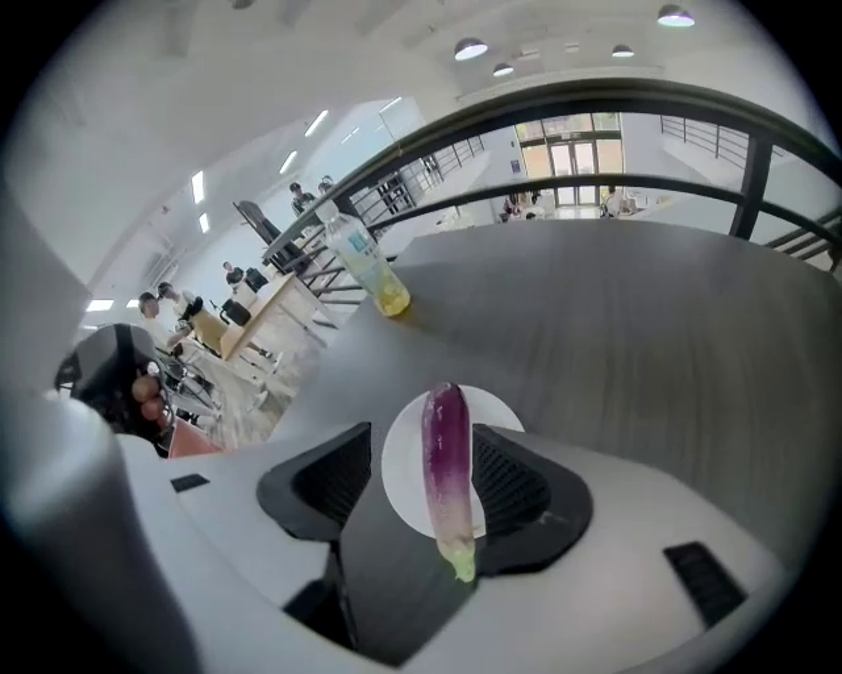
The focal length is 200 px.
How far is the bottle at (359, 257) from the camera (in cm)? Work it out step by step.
True size ≈ 5.8 cm
Edge pixels: (345, 267), (377, 246)
Size in pixels = sqrt((377 - 345)^2 + (267 - 246)^2) = 38 px
Distance = focal length * true size / size in pixels = 200 * 5.8 / 38 = 30.5 cm
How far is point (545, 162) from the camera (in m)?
4.233
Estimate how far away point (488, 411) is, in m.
0.183
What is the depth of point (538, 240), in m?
0.313
